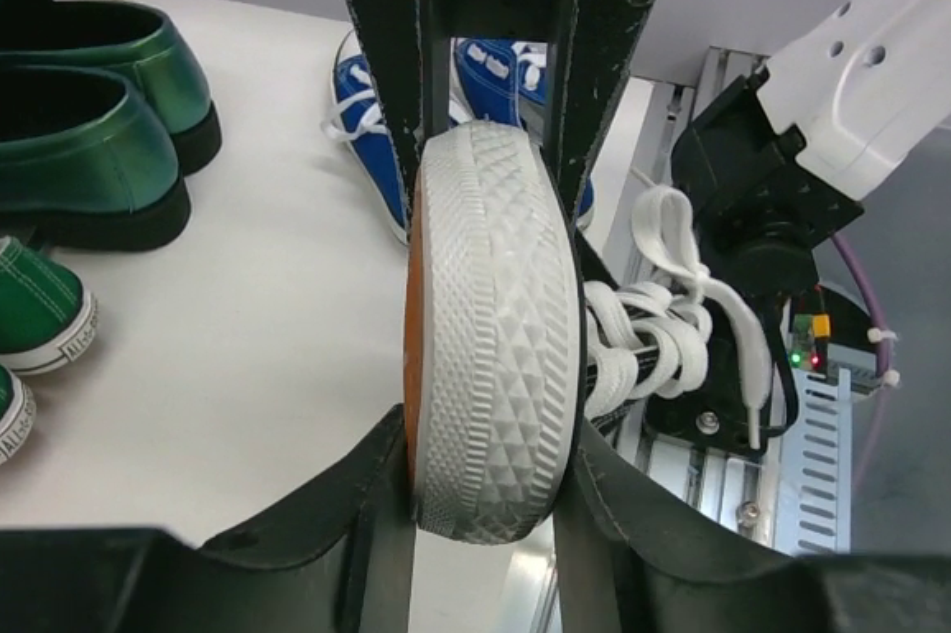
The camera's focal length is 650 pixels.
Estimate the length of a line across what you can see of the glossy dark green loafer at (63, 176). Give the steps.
Physical span ~ 11.4 cm
Endpoints: (57, 244), (73, 70)
Span in the image = sqrt((73 - 57)**2 + (244 - 70)**2) = 175 px
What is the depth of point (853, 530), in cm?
34.4
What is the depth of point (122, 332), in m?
0.412
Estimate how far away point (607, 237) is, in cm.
46.9
